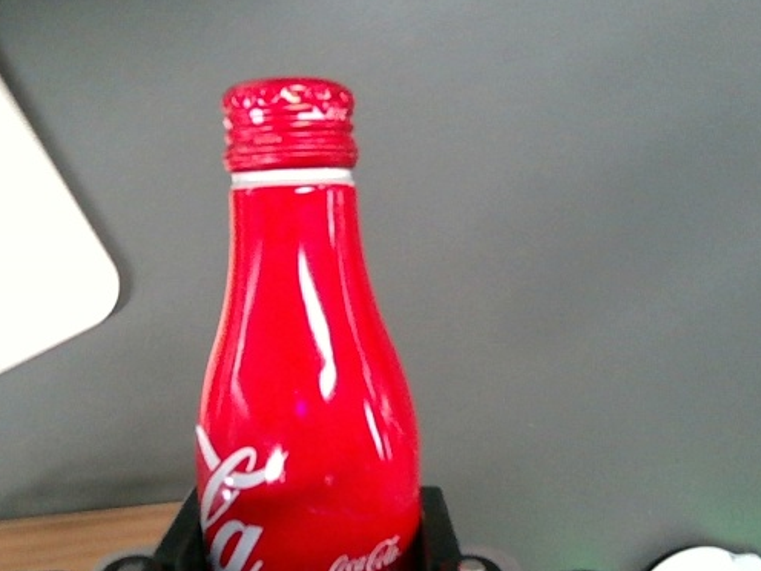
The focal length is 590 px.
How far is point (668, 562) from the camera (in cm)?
62.2
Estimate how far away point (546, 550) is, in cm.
61.0
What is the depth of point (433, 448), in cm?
55.3
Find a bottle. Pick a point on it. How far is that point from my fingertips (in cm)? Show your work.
Where the fingertips would meet: at (309, 515), depth ≈ 15.5 cm
Bottle: at (306, 433), depth ≈ 11.0 cm
Forward = object depth - fingertip depth = 11.0 - 15.5 = -4.5 cm
Right of the fingertips ≈ 0.2 cm
Down from the fingertips ≈ -3.1 cm
Distance = √(forward² + right² + down²) = √((-4.5)² + 0.2² + (-3.1)²) = 5.5 cm
